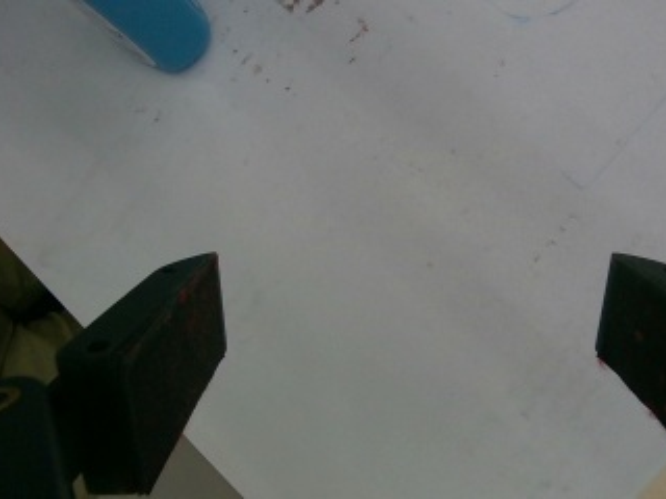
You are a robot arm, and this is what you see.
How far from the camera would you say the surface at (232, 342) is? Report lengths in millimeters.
271 mm

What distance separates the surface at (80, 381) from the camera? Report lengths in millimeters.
64 mm

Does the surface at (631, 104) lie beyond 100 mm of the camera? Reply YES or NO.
YES

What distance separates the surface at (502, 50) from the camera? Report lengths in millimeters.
256 mm

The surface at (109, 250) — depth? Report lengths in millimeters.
291 mm

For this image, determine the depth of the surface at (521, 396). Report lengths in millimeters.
237 mm

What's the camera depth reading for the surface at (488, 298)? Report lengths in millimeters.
245 mm

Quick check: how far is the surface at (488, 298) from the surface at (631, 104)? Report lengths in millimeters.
135 mm

